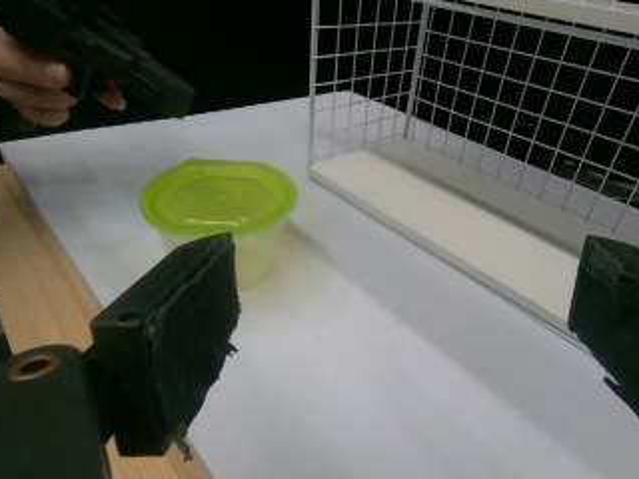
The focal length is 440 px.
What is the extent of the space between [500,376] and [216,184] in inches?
9.20

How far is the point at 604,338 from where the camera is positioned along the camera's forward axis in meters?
0.08

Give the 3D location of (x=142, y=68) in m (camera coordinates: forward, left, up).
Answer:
(0.308, 0.120, 0.117)

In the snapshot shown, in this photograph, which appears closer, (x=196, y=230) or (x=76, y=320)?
(x=196, y=230)

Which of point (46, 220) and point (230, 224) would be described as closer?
point (230, 224)

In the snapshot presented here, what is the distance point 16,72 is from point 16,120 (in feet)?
0.19

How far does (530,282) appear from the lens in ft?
1.04

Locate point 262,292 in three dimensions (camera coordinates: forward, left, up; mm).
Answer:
(317, 40, -38)

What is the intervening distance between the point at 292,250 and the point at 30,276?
0.20m

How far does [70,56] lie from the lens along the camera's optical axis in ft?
0.97

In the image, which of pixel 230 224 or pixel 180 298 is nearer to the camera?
pixel 180 298

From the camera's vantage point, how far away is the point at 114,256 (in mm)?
344

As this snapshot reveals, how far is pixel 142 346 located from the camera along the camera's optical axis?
0.207 feet

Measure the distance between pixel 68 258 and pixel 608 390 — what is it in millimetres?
387

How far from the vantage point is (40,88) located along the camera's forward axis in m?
0.33

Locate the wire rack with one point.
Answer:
(540, 110)

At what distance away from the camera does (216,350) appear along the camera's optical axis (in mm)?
86

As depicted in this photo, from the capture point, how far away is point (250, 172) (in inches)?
13.22
